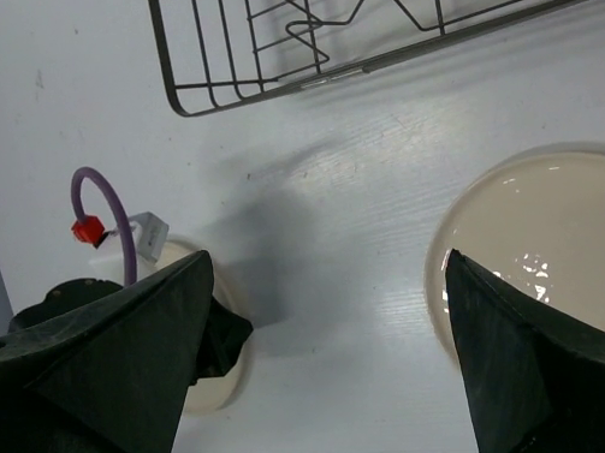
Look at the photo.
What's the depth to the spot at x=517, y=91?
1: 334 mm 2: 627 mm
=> 1: 334 mm
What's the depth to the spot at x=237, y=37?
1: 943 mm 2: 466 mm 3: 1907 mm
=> 2: 466 mm
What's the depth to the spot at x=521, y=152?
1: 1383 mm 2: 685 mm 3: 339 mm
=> 3: 339 mm
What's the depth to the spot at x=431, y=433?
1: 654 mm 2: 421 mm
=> 2: 421 mm
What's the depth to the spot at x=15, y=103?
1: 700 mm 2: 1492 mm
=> 1: 700 mm
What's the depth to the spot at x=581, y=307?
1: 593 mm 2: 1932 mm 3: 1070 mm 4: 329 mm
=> 4: 329 mm
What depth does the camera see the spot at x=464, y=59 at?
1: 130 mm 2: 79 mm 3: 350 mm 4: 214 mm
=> 3: 350 mm
